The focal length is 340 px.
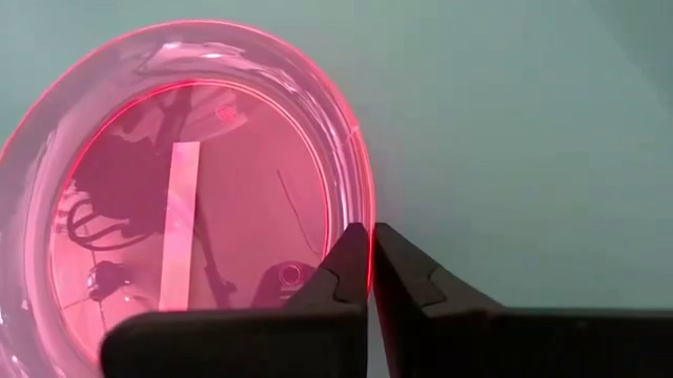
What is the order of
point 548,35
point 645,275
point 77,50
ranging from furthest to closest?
point 77,50, point 548,35, point 645,275

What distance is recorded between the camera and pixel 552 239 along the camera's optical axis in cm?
11.3

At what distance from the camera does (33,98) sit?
0.581 feet

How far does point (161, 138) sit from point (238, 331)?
0.14 meters

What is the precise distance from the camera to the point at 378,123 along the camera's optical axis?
135 mm

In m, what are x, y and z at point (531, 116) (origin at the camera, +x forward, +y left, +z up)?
(0.122, -0.072, 0.026)

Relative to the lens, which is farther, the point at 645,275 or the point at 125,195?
the point at 125,195

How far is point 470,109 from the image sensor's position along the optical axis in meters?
0.13

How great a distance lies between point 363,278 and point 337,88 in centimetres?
9.0

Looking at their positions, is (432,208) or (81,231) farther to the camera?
(81,231)

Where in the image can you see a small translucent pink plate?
(189, 231)

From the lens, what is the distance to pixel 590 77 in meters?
0.12

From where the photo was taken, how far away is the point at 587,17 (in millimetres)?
123

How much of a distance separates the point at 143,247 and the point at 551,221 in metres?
0.16

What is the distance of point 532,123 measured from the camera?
0.397 feet

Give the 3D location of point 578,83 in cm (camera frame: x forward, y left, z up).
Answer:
(12.0, -8.8, 3.8)

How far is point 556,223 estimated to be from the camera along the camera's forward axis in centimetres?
11.3

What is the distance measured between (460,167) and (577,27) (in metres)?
0.07
